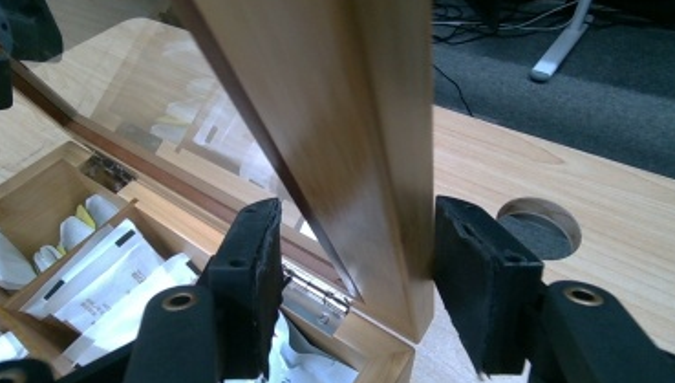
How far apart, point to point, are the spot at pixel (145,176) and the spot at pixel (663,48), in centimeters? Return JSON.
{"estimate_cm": 191.2}
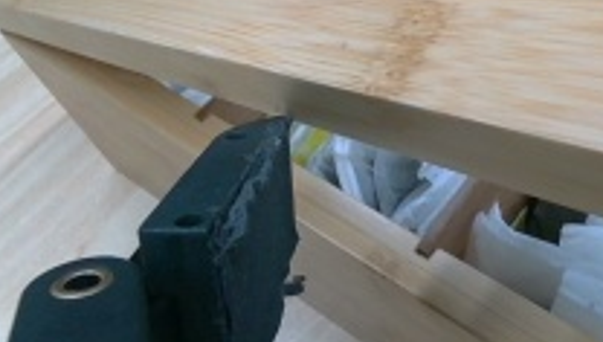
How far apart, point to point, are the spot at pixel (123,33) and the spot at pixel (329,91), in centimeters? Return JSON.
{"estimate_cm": 6.3}
